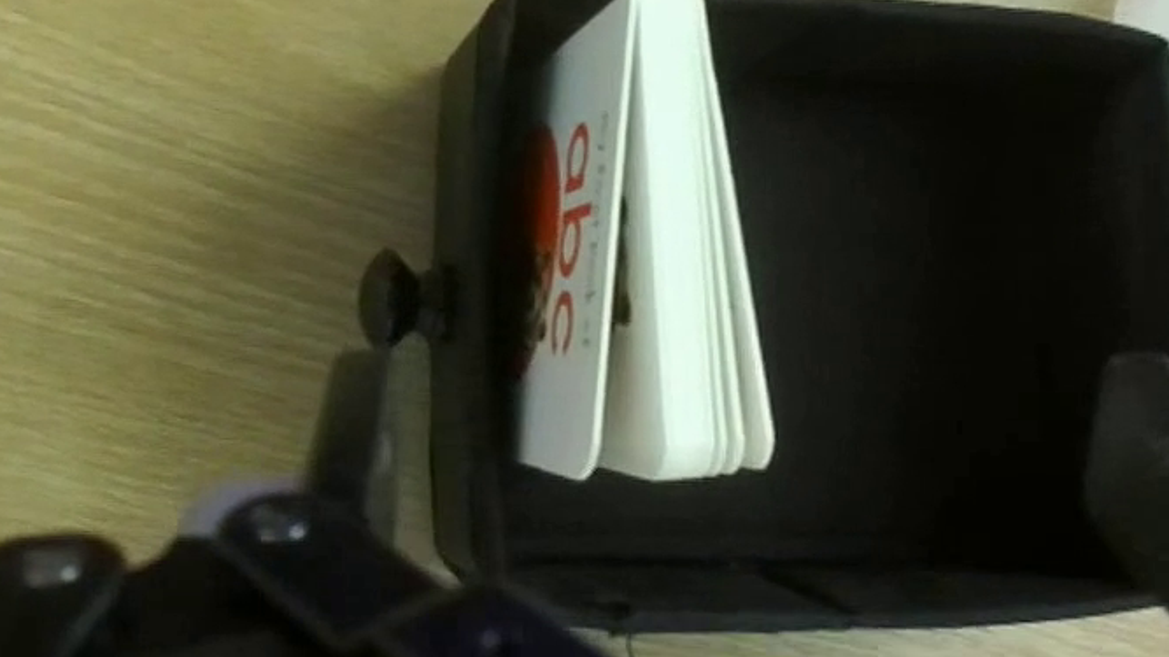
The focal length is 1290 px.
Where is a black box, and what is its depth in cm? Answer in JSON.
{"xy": [954, 135], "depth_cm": 36.0}
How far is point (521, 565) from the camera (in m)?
0.31
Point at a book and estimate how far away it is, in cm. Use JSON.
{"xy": [642, 402], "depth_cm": 23.3}
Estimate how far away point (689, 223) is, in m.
0.23
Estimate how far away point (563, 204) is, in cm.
25.3
